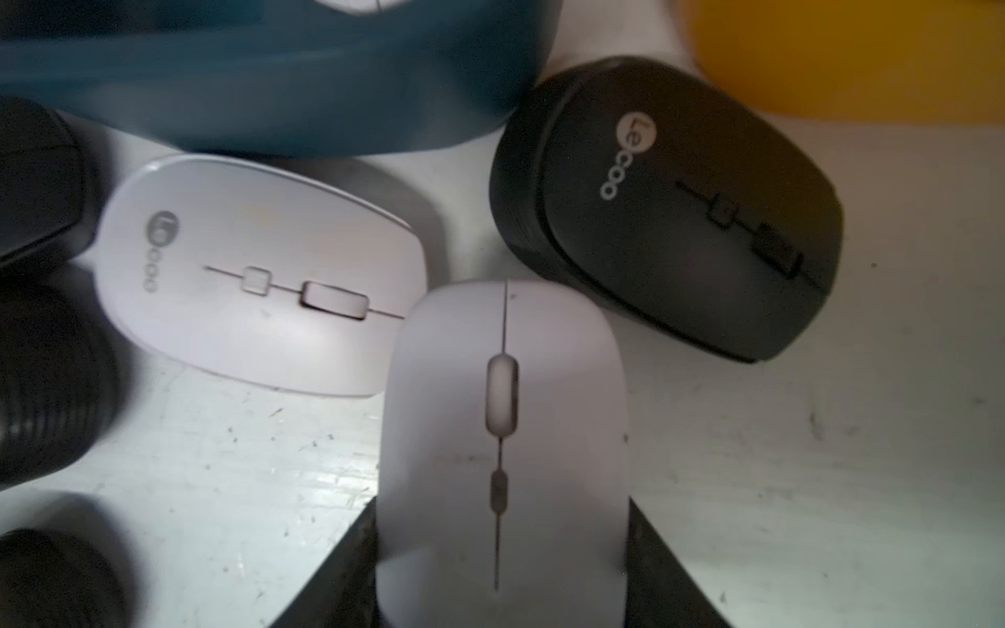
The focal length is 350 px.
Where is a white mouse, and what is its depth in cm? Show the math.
Location: (259, 276)
Opposite edges: (225, 375), (289, 173)
Span in the image = √((289 − 225)² + (375 − 173)²) = 212 px
Actual span ≈ 5.5 cm
Depth = focal length × actual span ÷ span in the image = 350 × 5.5 ÷ 212 = 9.1 cm
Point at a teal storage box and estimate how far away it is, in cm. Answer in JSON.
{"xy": [179, 46], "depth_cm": 5.3}
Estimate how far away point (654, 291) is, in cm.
8.8
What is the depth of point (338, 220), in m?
0.10
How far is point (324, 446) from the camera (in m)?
0.12
